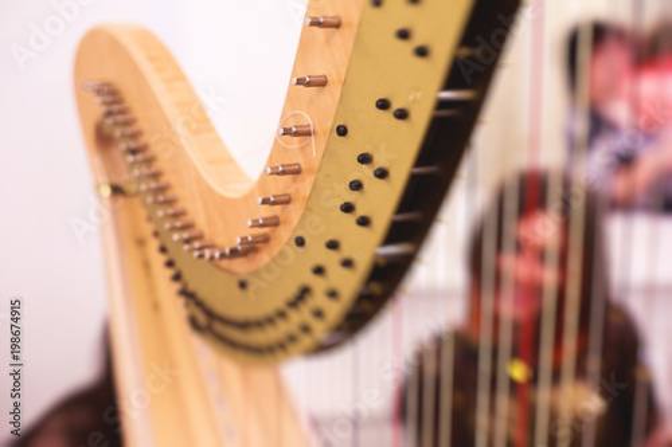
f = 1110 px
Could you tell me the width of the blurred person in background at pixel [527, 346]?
0.43 metres
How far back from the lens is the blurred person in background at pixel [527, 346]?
2.38 metres
